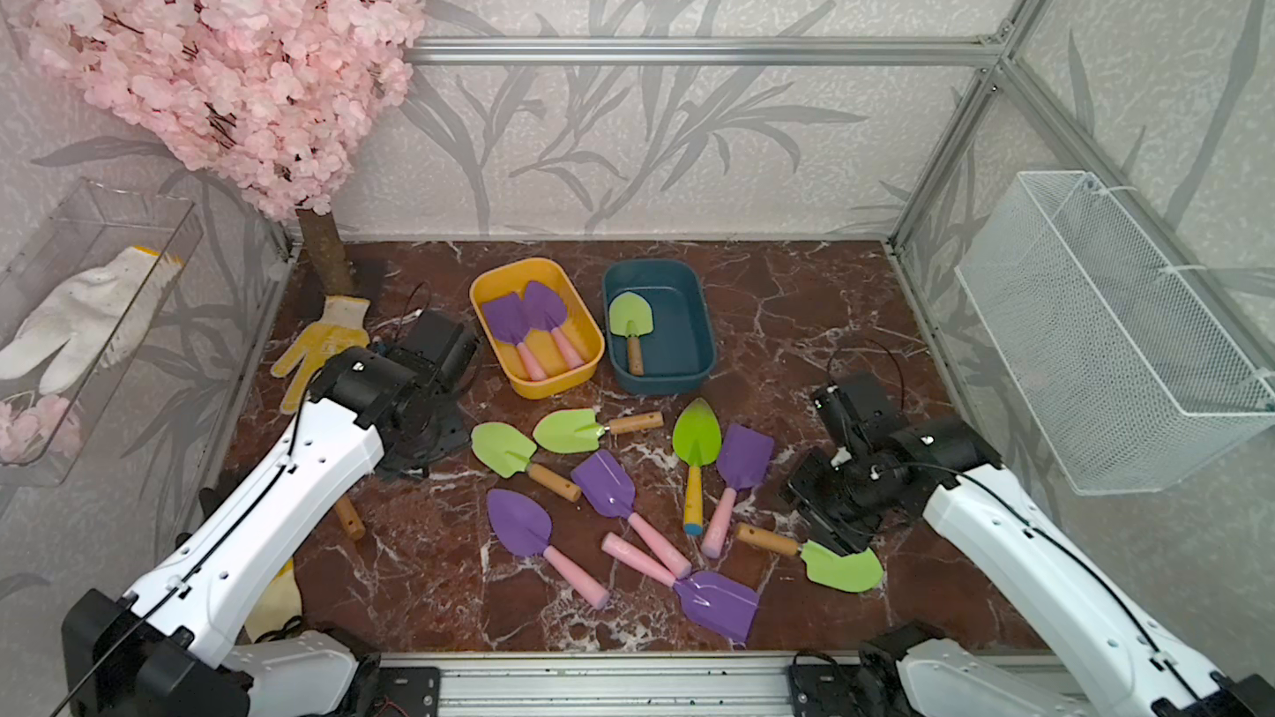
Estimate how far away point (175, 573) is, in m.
0.416
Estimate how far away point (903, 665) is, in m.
0.633
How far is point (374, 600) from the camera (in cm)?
82.8
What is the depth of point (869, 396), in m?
0.629
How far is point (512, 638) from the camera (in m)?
0.799
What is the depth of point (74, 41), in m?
0.667
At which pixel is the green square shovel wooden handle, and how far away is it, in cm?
(630, 316), 110.8 cm
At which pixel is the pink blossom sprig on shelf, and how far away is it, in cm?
(31, 432), 60.0 cm
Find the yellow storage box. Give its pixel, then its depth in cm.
(545, 339), 108.1 cm
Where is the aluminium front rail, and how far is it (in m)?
(724, 705), 0.764 m
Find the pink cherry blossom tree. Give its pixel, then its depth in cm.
(261, 34), 67.2 cm
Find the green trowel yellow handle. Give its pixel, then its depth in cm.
(696, 435), 96.9 cm
